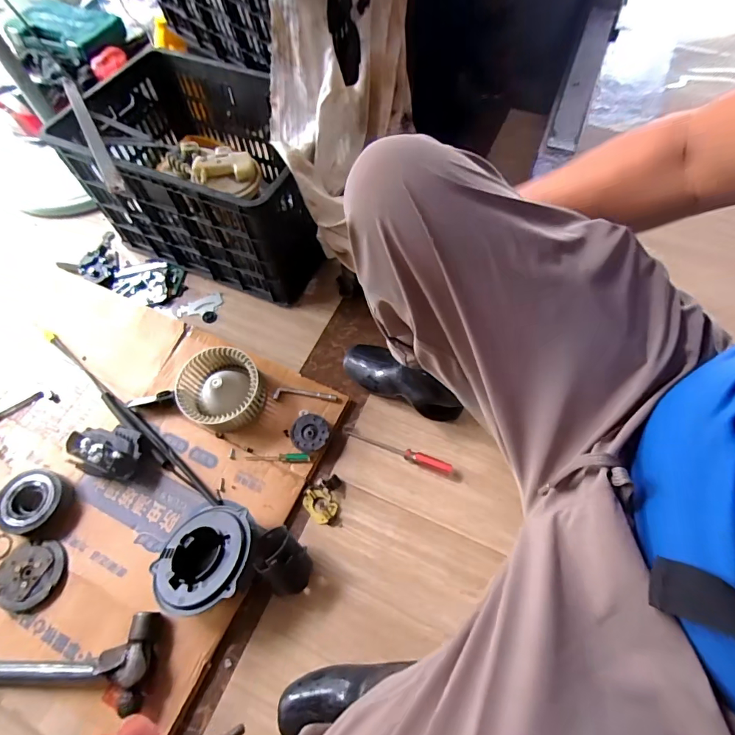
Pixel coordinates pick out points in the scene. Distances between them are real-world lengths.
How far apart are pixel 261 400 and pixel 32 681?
0.516 meters

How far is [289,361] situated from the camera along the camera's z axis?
0.857 m

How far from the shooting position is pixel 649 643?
10.78 inches

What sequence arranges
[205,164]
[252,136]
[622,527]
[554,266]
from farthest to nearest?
[252,136]
[205,164]
[554,266]
[622,527]

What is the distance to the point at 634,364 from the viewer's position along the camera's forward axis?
0.352 metres

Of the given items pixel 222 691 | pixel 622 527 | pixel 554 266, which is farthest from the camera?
pixel 222 691

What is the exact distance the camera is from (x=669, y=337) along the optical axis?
0.358 meters

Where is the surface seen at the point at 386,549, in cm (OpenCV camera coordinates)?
(3.1, 30.0, 68.2)

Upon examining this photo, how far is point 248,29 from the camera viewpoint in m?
0.865

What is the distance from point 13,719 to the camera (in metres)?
0.612

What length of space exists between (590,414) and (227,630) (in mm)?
609

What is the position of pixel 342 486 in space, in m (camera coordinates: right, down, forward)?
(-0.043, 0.210, 0.730)

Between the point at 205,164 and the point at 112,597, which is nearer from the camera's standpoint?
the point at 112,597

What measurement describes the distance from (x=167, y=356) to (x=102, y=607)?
1.439 ft

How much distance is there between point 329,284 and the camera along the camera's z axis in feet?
3.143

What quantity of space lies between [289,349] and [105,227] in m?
0.590

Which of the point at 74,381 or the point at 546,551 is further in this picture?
the point at 74,381

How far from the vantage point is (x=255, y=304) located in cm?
91.0

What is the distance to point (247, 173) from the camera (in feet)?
2.380

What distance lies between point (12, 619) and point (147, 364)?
0.459 metres

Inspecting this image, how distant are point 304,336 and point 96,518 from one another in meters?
0.493

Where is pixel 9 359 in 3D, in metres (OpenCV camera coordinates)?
(-0.734, -0.016, 0.849)

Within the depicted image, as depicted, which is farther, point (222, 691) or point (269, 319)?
point (269, 319)
